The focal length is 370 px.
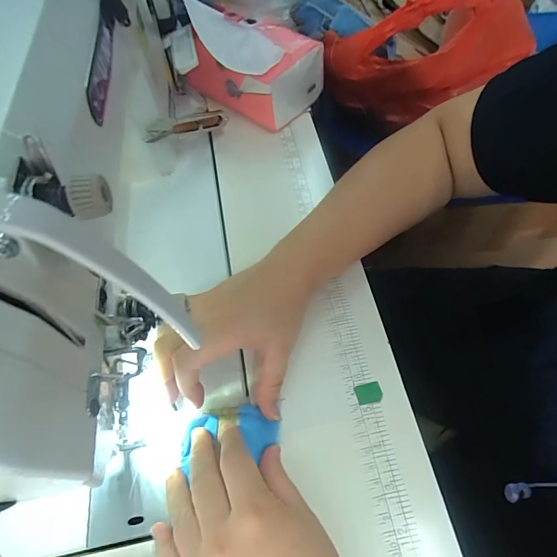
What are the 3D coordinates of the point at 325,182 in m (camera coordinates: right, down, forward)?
(0.049, -0.102, 0.391)

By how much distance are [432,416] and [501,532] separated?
0.121m

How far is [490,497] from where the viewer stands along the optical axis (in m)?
0.392

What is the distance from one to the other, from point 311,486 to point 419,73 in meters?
0.451

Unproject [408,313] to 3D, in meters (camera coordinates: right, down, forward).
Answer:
(0.177, 0.048, 0.505)

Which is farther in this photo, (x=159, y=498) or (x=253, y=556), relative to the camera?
(x=159, y=498)

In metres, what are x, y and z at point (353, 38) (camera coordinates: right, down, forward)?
(0.086, -0.274, 0.421)

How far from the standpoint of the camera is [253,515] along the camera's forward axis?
0.192m

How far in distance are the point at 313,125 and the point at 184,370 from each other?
1.068 feet

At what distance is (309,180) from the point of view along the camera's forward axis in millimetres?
394

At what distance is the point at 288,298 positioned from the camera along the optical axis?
28.6 centimetres

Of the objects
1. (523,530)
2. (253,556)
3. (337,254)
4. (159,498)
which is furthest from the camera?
(523,530)

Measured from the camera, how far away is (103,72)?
0.209 m

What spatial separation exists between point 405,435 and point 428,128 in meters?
0.261

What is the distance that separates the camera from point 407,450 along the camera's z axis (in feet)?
0.867

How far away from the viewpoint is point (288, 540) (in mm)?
189

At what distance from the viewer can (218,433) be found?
267 millimetres

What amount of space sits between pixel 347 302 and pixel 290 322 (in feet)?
0.219

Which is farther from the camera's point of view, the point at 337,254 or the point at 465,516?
the point at 465,516

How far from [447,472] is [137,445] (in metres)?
0.336

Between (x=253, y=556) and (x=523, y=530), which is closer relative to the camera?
(x=253, y=556)

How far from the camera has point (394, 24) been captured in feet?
1.262

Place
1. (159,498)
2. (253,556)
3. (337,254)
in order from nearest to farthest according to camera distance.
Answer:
(253,556), (159,498), (337,254)
